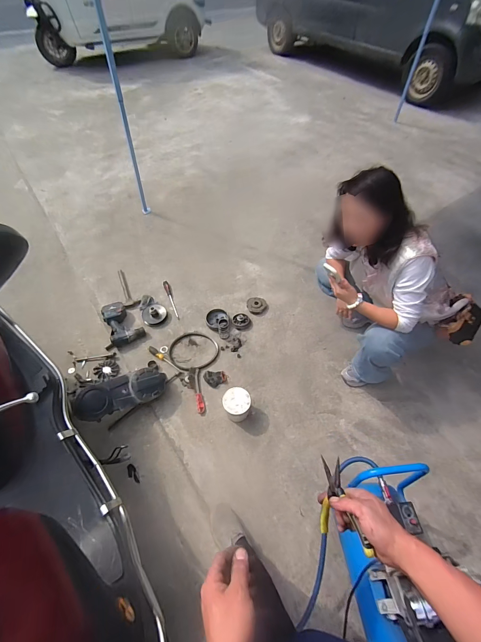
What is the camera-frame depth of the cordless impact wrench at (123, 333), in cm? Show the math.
Opposite edges: (117, 302), (124, 347)
Actual span across the line of sight ≈ 23.7 cm
Apparent span = √((124 − 117)² + (347 − 302)²) = 46 px
Focal length ≈ 300 px
Distance = focal length × actual span / apparent span = 300 × 23.7 / 46 = 154.6 cm
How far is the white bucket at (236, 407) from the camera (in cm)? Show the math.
Opposite edges: (236, 387), (236, 422)
Actual span across the line of sight ≈ 15.7 cm
Apparent span = 422 − 387 = 35 px
Distance = focal length × actual span / apparent span = 300 × 15.7 / 35 = 134.6 cm
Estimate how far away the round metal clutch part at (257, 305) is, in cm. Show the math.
Opposite edges: (246, 306), (268, 306)
Actual span across the line of sight ≈ 12.2 cm
Apparent span = 268 − 246 = 22 px
Distance = focal length × actual span / apparent span = 300 × 12.2 / 22 = 166.4 cm
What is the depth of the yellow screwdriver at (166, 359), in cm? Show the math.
Opposite edges: (148, 347), (185, 372)
Actual span across the line of sight ≈ 22.1 cm
Apparent span = √((185 − 148)² + (372 − 347)²) = 45 px
Distance = focal length × actual span / apparent span = 300 × 22.1 / 45 = 147.3 cm
